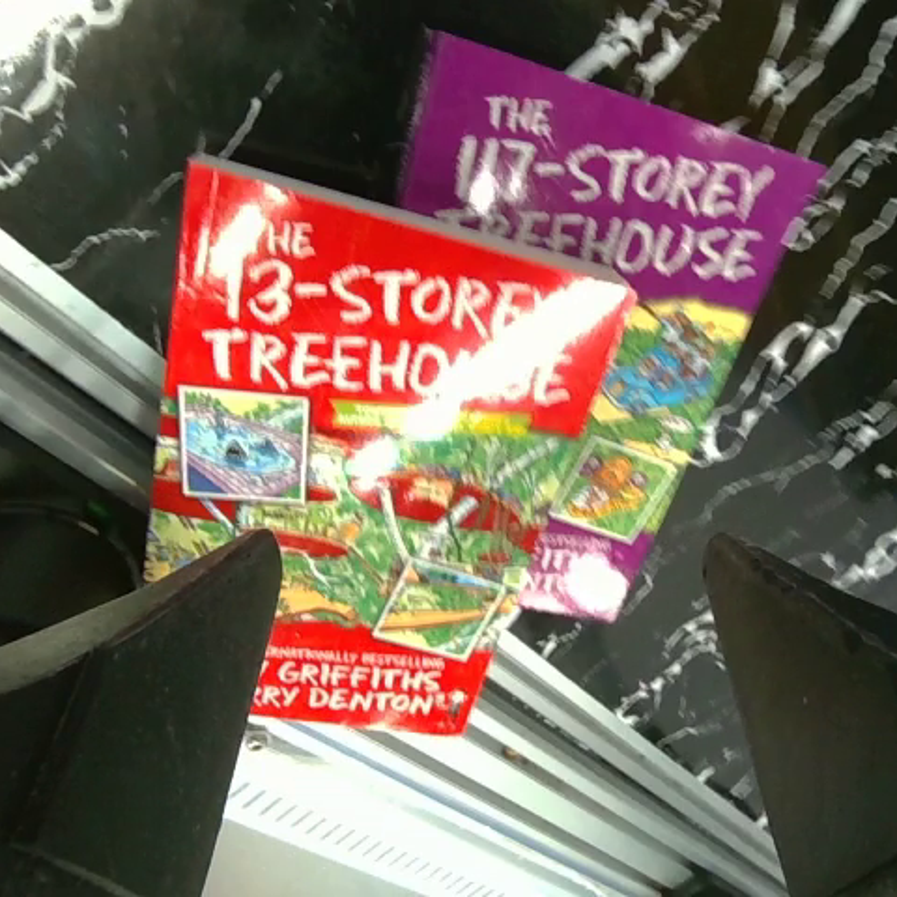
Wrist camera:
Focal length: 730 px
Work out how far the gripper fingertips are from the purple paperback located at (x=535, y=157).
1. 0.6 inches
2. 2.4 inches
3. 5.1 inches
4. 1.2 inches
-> 3
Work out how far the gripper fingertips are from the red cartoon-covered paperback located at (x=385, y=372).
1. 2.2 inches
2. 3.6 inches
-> 2
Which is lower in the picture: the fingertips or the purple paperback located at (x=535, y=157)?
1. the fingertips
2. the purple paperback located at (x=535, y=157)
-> 1
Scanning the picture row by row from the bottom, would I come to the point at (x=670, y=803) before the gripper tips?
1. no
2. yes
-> 2
